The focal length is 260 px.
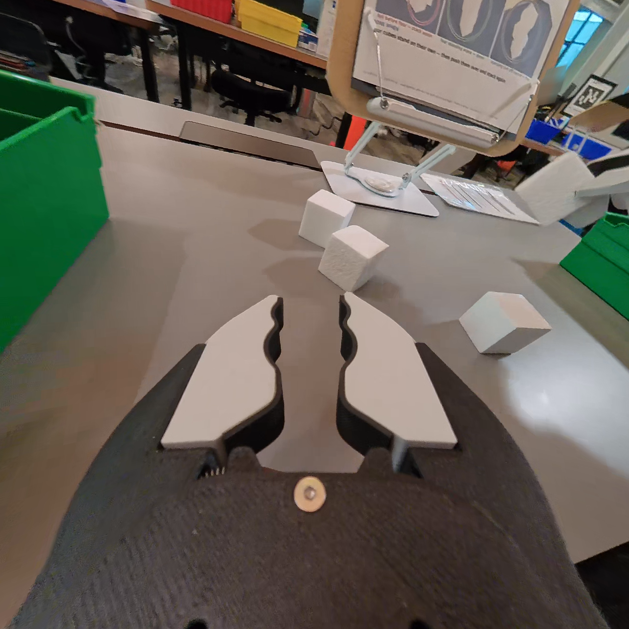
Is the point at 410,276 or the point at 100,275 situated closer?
the point at 100,275

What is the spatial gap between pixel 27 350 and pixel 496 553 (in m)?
0.253

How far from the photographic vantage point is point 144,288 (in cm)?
22.8

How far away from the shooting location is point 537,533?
0.158 ft

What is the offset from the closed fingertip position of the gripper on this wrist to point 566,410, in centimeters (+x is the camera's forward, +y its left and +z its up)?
(11.8, -25.2, -10.5)

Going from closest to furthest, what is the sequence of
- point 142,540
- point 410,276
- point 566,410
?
point 142,540, point 566,410, point 410,276

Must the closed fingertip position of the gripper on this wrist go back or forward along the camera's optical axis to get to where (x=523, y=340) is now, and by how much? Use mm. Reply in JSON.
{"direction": "forward", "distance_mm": 127}

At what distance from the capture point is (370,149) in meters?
3.409

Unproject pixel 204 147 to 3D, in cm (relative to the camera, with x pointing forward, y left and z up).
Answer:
(44.9, 18.7, 28.4)

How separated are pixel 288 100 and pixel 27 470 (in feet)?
7.372

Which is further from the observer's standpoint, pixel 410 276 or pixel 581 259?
pixel 581 259

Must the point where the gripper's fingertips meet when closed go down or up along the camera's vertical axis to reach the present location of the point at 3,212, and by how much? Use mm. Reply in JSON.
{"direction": "up", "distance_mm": 47}

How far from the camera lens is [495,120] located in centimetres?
39.5

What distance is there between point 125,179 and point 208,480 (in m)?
0.401

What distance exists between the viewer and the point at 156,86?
1531 mm

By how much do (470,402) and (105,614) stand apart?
0.270 ft

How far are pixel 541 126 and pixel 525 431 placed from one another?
105.94 inches

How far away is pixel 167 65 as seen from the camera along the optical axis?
11.177ft

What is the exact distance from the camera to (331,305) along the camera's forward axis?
27.5cm

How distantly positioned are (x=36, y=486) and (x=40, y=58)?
1.815 ft

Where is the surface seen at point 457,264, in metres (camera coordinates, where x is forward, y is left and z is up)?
(0.408, -0.221, 0.077)

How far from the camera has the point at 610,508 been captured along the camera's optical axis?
205mm

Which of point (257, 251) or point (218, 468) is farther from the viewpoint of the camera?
point (257, 251)

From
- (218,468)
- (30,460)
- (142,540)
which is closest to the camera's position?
(142,540)

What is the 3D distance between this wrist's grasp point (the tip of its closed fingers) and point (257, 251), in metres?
0.182

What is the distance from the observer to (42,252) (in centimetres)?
18.4

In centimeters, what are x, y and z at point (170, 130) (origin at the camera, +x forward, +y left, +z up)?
(45.8, 24.9, 31.9)
